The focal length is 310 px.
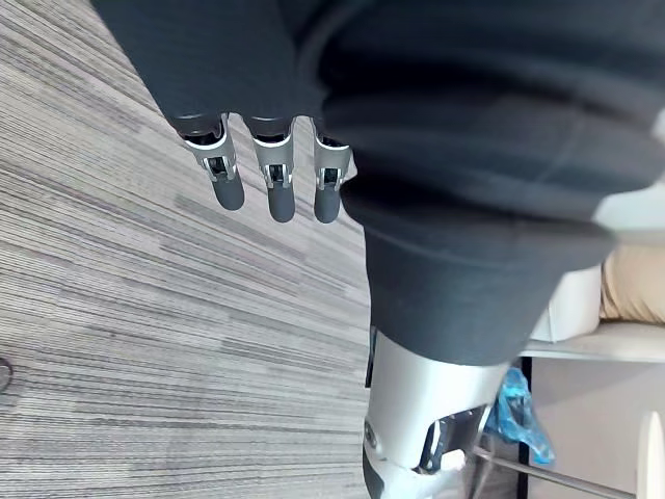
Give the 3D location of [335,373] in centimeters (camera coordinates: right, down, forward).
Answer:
(-1.4, 30.7, 84.1)

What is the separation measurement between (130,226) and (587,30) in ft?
2.092

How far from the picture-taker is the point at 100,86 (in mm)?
522

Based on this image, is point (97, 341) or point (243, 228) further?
point (243, 228)

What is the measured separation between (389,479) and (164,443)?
0.612 meters

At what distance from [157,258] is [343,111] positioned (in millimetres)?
607

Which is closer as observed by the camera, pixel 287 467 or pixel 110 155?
pixel 110 155

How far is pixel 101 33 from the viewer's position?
527 millimetres

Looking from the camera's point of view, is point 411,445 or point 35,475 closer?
point 411,445

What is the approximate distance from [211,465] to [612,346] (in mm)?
1280

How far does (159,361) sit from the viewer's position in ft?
1.831

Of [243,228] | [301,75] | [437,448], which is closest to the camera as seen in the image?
[301,75]

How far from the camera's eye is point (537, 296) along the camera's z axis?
63 millimetres

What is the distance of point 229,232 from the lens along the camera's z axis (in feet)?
2.187

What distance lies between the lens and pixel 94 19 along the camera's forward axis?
0.521 m

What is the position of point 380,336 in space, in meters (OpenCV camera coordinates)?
(0.011, 0.021, 0.084)

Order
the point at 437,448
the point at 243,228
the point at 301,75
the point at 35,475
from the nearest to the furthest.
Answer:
the point at 301,75 < the point at 437,448 < the point at 35,475 < the point at 243,228

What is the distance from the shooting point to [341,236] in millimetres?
900

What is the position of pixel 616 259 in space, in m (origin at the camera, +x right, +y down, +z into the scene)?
(1.157, 0.002, 1.312)

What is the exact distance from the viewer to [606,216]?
4.604ft

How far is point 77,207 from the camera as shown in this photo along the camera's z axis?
1.616 feet

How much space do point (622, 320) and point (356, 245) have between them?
1.139 metres

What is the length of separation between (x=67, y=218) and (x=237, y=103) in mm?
567
